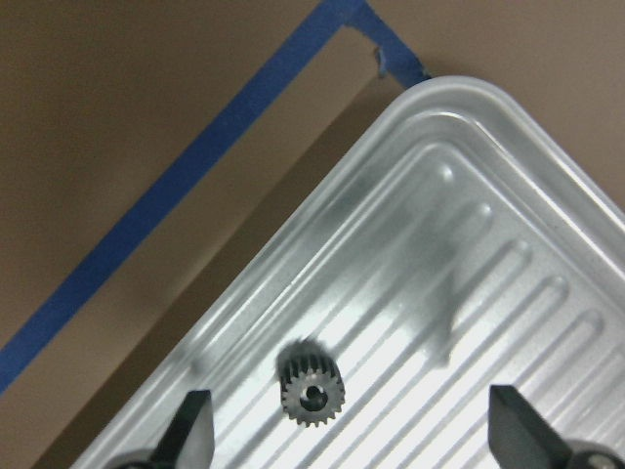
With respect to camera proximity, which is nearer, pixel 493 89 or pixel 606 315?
pixel 493 89

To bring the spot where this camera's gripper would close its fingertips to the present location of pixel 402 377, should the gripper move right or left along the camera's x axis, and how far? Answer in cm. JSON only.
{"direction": "right", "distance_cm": 2.0}

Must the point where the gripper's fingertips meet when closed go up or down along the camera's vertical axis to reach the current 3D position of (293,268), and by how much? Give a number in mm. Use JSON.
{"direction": "up", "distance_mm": 46}

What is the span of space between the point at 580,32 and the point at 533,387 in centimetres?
12.6

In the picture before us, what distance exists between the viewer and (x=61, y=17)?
0.453ft

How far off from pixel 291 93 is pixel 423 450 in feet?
0.445

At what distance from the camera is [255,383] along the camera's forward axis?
0.158 metres

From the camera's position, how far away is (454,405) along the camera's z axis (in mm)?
166

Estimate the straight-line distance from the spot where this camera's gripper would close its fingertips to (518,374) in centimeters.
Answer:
6.3

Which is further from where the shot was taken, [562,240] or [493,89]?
[562,240]

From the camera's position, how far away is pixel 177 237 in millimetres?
150

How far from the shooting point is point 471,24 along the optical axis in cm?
15.0

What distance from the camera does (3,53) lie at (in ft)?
0.453

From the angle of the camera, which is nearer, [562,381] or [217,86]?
[217,86]

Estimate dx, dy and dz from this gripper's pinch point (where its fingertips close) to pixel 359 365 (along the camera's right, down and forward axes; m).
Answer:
(0.004, -0.011, 0.000)

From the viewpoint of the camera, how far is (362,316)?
158mm

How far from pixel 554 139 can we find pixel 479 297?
6.1 cm

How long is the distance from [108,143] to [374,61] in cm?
8.9

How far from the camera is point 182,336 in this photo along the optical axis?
0.509 ft

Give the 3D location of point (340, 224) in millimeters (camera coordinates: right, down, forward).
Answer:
(9, -3, 153)

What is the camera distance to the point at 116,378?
0.155 meters

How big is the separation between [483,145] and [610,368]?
98 mm

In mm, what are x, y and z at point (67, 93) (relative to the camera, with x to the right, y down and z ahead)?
(-77, -44, 141)

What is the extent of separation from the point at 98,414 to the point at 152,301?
45mm

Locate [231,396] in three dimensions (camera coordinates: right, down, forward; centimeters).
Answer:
(-2.9, 5.6, 15.8)
